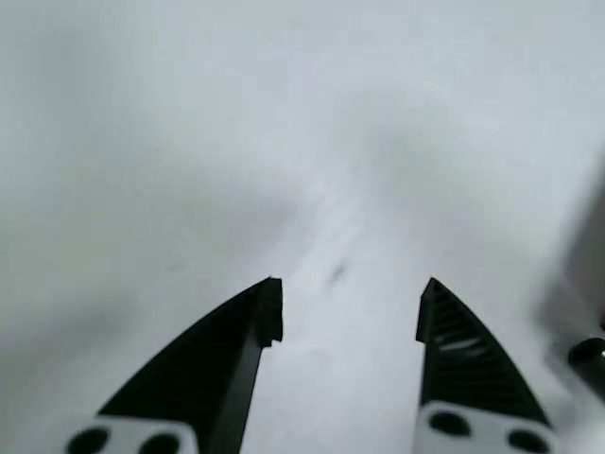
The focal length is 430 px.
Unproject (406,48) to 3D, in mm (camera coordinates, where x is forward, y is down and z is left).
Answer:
(234, -97, -56)

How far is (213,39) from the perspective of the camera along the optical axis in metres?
0.210

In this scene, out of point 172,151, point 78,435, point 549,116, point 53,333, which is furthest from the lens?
point 549,116

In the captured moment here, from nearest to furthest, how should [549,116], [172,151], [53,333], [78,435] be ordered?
[78,435]
[53,333]
[172,151]
[549,116]

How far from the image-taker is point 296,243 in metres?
0.184

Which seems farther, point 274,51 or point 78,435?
point 274,51

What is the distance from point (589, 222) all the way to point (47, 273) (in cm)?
25.2

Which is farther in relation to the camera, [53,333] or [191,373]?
[53,333]

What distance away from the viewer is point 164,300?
0.166 m

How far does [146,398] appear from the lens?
8.3 cm

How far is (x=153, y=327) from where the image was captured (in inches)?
6.36

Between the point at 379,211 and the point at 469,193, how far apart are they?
0.163 ft

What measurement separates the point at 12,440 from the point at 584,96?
0.321 metres

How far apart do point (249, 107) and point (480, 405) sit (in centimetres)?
16.2

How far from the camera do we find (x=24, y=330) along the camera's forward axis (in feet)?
0.500

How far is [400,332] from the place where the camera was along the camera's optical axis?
0.181 meters

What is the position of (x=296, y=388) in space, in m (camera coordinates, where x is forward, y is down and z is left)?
(0.165, 0.062, 0.003)

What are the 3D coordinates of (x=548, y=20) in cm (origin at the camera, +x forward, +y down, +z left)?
(26.7, -12.9, -15.4)

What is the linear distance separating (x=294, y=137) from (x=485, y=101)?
0.111 m

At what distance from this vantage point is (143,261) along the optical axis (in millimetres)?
169

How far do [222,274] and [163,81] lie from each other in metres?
0.095

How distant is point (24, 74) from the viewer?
0.185m

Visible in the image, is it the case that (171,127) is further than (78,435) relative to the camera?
Yes
